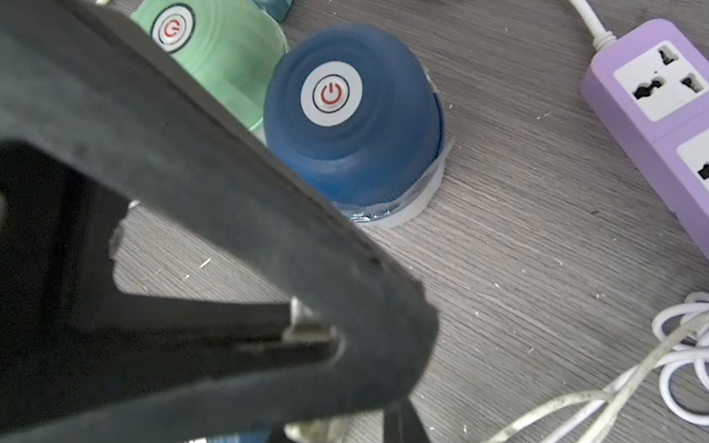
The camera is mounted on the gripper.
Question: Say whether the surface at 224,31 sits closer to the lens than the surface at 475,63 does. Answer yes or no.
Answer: Yes

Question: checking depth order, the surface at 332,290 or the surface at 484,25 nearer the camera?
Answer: surface at 332,290

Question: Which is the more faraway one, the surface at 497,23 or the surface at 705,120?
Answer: surface at 497,23

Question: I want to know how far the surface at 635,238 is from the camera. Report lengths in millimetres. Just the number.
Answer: 254

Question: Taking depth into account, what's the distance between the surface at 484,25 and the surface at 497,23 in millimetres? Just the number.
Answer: 9

